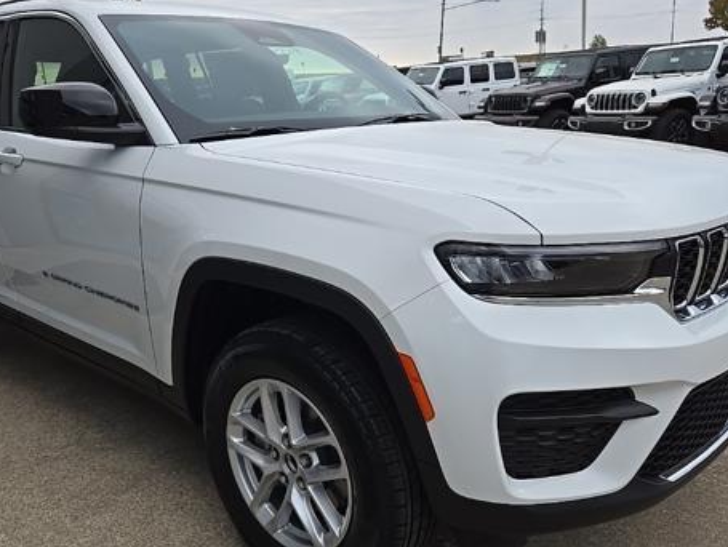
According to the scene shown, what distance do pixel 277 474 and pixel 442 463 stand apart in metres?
0.66

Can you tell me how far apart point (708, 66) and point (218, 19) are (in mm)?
13631

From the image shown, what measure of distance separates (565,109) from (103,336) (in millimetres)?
15575

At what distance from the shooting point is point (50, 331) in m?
3.34

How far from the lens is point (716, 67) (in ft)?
48.7

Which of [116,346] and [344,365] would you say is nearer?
[344,365]

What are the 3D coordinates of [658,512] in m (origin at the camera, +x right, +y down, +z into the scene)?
(1.05, 0.85, 2.87)

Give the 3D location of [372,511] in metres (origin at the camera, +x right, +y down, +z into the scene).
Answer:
(0.02, 0.63, 2.11)

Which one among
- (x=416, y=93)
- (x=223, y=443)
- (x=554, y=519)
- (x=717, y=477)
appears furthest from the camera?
(x=416, y=93)

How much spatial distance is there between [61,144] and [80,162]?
0.62ft

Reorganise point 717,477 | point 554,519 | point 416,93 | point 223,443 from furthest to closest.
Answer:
point 416,93
point 717,477
point 223,443
point 554,519

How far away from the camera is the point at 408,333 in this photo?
74.6 inches

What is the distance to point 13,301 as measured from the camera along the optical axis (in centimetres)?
357

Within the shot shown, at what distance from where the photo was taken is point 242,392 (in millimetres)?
2405

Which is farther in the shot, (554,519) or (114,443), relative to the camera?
(114,443)

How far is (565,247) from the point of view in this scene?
1856mm

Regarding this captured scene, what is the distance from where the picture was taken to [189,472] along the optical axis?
125 inches

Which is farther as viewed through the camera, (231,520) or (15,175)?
(15,175)

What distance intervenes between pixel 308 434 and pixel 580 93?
16.5 m

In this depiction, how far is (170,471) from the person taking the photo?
319 centimetres

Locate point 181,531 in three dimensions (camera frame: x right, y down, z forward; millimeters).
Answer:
(-635, 899, 2759)

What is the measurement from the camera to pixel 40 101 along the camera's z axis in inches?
100

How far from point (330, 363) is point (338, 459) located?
32 cm
